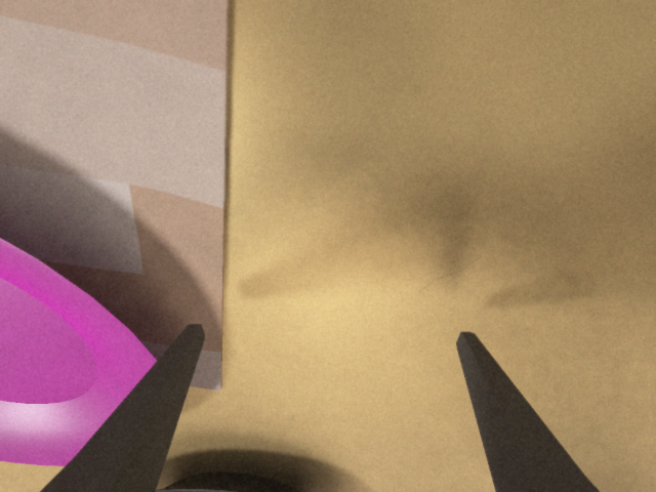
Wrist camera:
Is the point at [521, 215] in front of the point at [336, 365], as seen from the camera? Yes or no?
Answer:
yes
Camera-to-point at [246, 298] range? Use a full sentence.
Answer:
The estimated depth of the point at [246, 298] from the camera is 11.5 cm.
Work out how far the point at [365, 86] is from the camera's viewpoint. Use a full sentence.
Answer:
The estimated depth of the point at [365, 86] from the camera is 7.2 cm.
For this image, determine the depth of the point at [228, 108]. Use a full sentence.
Answer:
Seen from the camera, the point at [228, 108] lies at a depth of 7.6 cm.
How far from the point at [246, 298] is the point at [365, 86]? Use a full sentence.
Answer:
Measured in 3D, the distance from the point at [365, 86] to the point at [246, 298] is 8.0 cm.
